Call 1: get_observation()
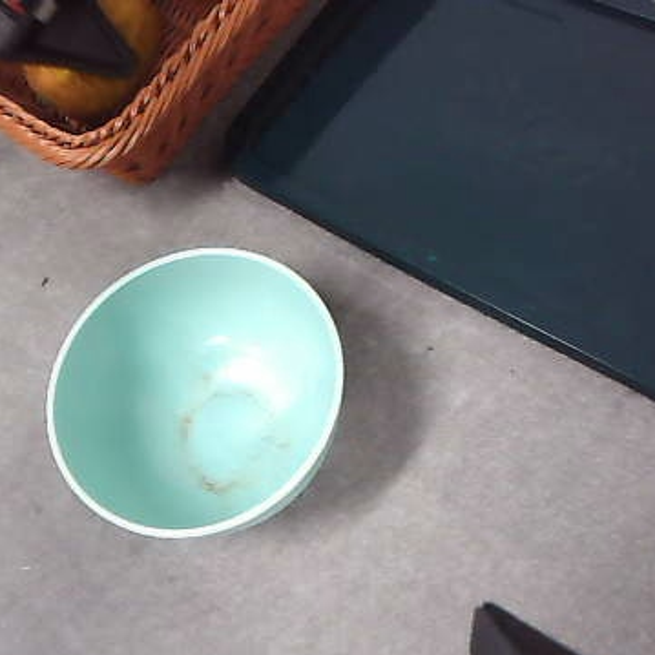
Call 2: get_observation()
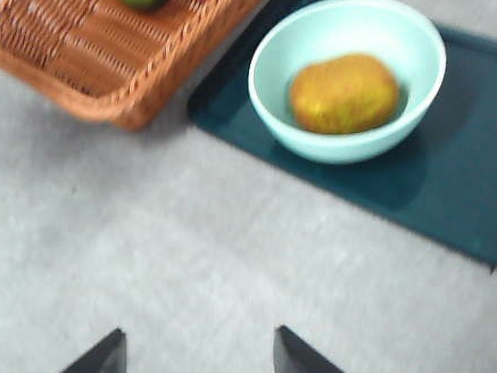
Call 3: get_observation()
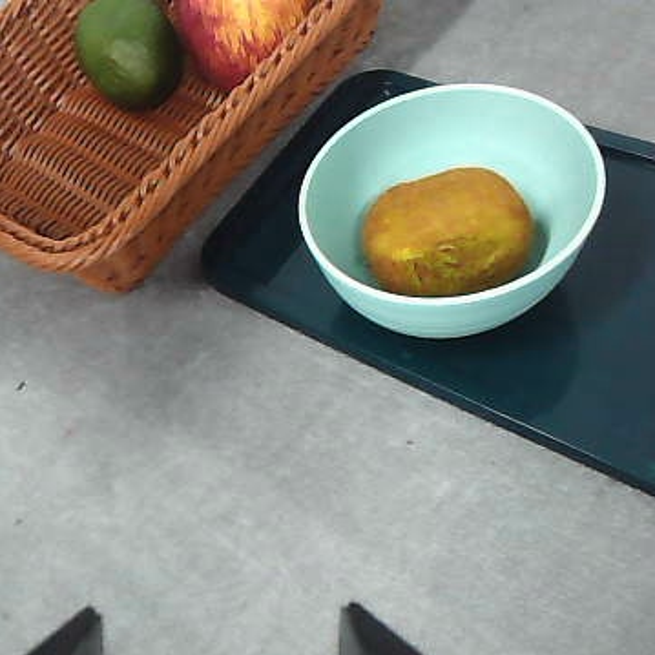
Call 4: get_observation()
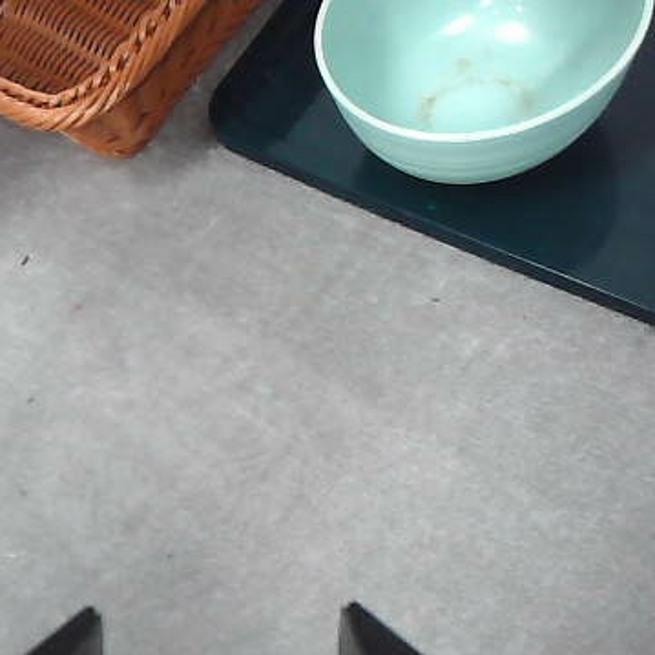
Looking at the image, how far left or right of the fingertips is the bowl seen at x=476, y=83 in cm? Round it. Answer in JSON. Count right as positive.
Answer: {"right_cm": 11}
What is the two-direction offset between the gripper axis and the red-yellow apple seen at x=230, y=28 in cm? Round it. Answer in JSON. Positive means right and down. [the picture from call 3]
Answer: {"right_cm": 1, "down_cm": -11}
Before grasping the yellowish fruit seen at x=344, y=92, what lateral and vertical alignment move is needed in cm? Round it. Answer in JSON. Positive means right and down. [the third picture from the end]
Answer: {"right_cm": 9, "down_cm": -3}
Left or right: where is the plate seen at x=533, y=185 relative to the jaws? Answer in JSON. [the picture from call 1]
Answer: {"result": "right"}
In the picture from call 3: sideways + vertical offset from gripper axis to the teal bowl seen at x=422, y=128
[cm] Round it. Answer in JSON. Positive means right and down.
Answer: {"right_cm": 9, "down_cm": -7}
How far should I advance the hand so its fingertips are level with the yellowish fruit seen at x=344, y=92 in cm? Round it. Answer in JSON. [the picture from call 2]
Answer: {"result_cm": 23}
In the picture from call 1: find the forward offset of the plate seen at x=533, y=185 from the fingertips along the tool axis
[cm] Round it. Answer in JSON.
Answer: {"result_cm": 27}
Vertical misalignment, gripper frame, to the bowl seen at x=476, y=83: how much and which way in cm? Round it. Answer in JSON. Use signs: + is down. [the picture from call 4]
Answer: {"down_cm": -9}
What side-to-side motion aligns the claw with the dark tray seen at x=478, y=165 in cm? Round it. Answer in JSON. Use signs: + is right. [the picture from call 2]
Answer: {"right_cm": 18}
